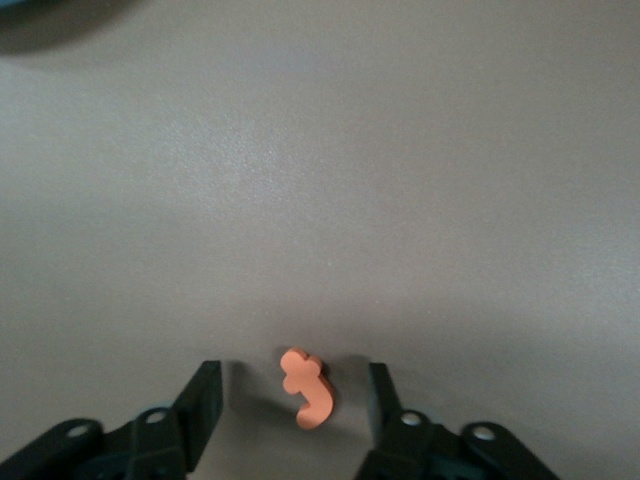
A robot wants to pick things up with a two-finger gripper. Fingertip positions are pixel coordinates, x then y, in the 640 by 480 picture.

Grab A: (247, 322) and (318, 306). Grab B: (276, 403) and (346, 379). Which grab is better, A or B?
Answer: B

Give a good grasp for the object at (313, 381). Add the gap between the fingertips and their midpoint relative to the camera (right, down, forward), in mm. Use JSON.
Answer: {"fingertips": [[279, 321], [338, 445]], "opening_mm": 57, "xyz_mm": [-6, 59, 161]}

